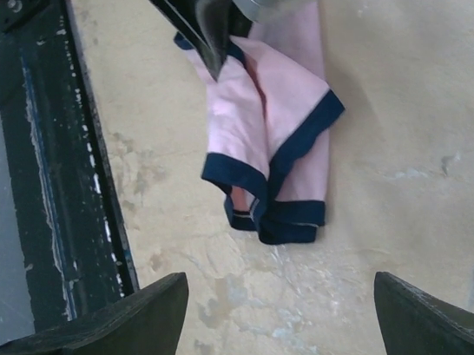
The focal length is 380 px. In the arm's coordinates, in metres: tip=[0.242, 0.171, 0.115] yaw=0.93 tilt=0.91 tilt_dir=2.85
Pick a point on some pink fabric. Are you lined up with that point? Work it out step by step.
Pink fabric: pixel (275, 108)
Going straight down, the gripper lands at: (345, 257)
Error right in the picture ≈ -0.028 m
Error up in the picture ≈ 0.090 m
Picture right, in the arm's axes = (cos(yaw), sin(yaw)) = (cos(0.93), sin(0.93)) = (0.598, 0.802)
Picture up, in the arm's axes = (-sin(yaw), cos(yaw)) = (-0.802, 0.598)
Move = error right · picture right + error up · picture up = -0.028 · (0.598, 0.802) + 0.090 · (-0.802, 0.598) = (-0.089, 0.031) m
Target = tip + move = (0.242, 0.171) + (-0.089, 0.031) = (0.153, 0.202) m
Length of the move = √((-0.089)² + 0.031²) = 0.094 m
Lined up (within 0.02 m)? 0.094 ≥ 0.02, so no
